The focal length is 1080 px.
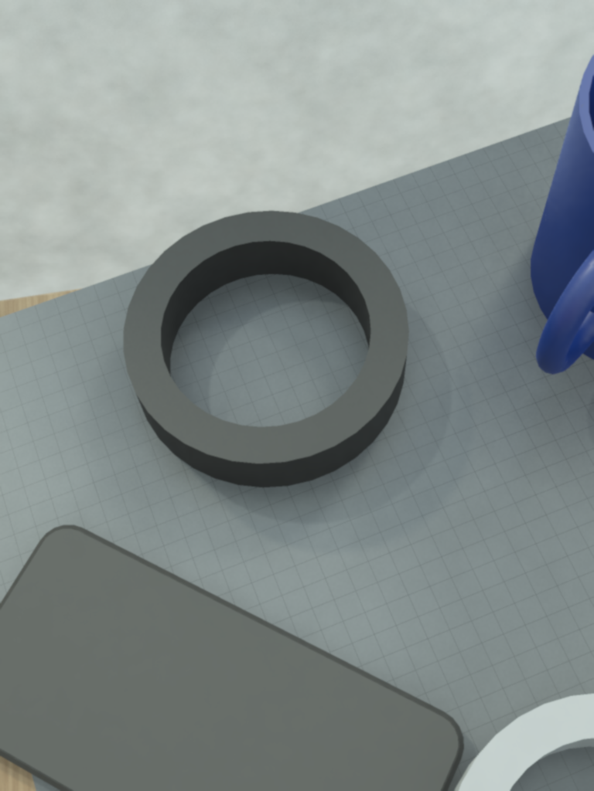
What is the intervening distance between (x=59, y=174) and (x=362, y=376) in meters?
0.539

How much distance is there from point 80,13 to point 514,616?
51.4 cm

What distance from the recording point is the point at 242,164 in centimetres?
87.2

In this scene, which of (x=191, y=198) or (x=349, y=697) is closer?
(x=349, y=697)

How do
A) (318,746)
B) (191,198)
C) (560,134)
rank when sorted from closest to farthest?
(318,746), (560,134), (191,198)

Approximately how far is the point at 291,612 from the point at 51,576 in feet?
0.274

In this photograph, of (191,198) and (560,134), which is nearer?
(560,134)

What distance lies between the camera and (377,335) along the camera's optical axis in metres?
0.388

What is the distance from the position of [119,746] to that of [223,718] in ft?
0.112

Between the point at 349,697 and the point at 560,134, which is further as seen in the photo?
the point at 560,134

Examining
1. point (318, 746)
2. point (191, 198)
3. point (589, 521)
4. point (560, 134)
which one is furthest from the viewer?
point (191, 198)

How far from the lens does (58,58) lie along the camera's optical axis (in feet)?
2.420

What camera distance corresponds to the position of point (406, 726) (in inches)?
13.63

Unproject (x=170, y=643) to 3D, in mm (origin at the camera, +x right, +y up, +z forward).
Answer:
(-42, -83, 360)

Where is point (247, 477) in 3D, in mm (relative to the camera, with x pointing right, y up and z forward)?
(-18, -29, 383)

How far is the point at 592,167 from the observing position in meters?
0.333

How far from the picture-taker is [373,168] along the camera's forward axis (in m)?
0.903

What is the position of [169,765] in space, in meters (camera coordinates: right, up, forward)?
(-0.040, -0.118, 0.344)

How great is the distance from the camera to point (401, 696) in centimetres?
35.0

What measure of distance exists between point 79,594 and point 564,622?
0.165 meters

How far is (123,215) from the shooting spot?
2.988ft

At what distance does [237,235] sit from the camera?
40.8 cm

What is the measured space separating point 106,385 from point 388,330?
109mm
